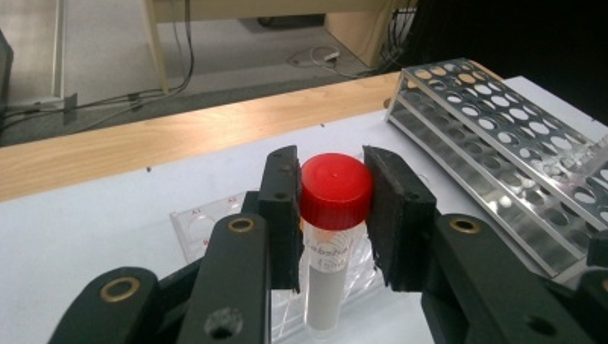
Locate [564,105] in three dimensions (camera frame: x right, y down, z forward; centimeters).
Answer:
(39.6, -10.2, 50.4)

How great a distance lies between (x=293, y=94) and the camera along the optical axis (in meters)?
0.478

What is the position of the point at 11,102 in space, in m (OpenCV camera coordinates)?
(-1.265, -0.302, 1.382)

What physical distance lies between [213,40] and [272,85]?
59.9cm

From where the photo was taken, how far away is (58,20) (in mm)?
1955

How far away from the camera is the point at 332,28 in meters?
2.228

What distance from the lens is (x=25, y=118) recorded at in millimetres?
1328

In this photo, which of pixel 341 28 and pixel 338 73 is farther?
pixel 341 28

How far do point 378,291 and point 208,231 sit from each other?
146 mm

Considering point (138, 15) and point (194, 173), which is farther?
point (138, 15)

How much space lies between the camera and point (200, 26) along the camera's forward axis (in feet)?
6.943

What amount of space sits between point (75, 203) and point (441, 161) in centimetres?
35.8

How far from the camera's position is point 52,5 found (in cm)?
209.7

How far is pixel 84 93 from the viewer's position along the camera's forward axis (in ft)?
4.952

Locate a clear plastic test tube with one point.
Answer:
(337,193)

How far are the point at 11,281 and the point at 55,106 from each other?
59.76 inches

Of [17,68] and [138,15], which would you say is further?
[138,15]

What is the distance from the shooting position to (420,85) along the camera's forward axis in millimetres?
356
